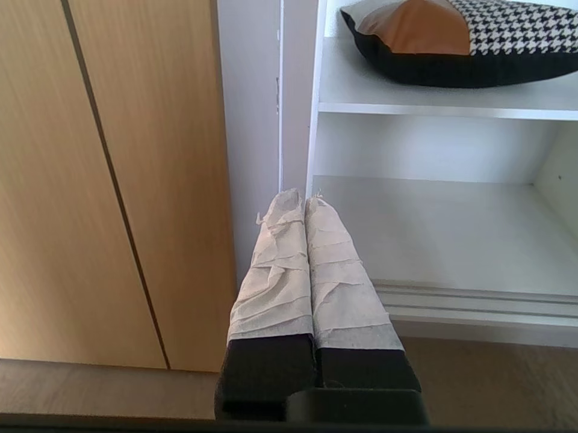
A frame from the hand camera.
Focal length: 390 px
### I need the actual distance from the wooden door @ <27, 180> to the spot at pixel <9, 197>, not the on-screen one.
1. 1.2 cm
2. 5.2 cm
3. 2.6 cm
2.

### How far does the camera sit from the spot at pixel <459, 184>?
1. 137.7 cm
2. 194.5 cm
1.

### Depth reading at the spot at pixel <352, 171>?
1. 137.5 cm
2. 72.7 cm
1.

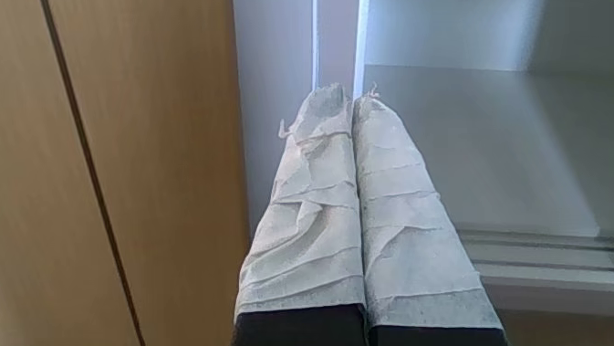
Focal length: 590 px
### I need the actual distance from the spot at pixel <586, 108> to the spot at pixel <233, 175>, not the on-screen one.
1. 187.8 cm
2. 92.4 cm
2.

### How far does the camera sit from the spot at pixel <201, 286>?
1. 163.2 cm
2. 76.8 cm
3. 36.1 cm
2.

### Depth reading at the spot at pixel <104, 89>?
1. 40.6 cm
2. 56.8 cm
2.

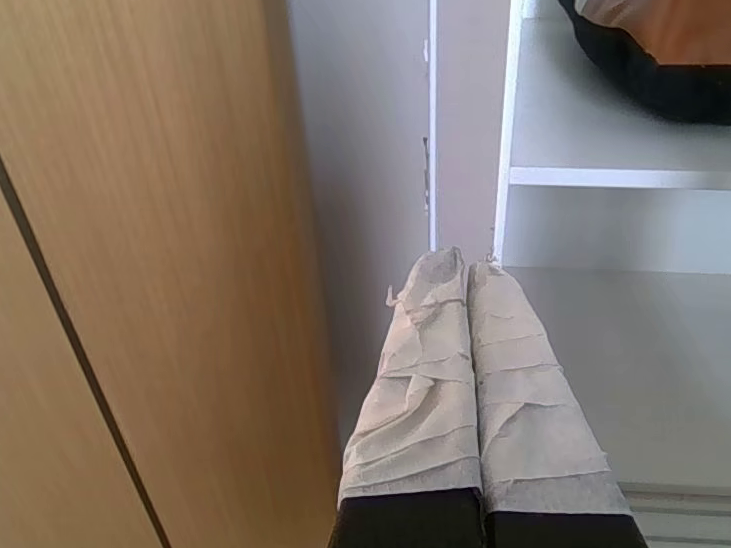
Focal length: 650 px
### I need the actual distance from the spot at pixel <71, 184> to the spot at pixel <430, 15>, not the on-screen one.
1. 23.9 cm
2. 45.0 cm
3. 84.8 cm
1.

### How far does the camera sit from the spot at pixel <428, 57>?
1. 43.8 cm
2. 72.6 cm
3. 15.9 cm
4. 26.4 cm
1.

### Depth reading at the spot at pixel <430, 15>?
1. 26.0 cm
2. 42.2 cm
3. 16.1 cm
2.

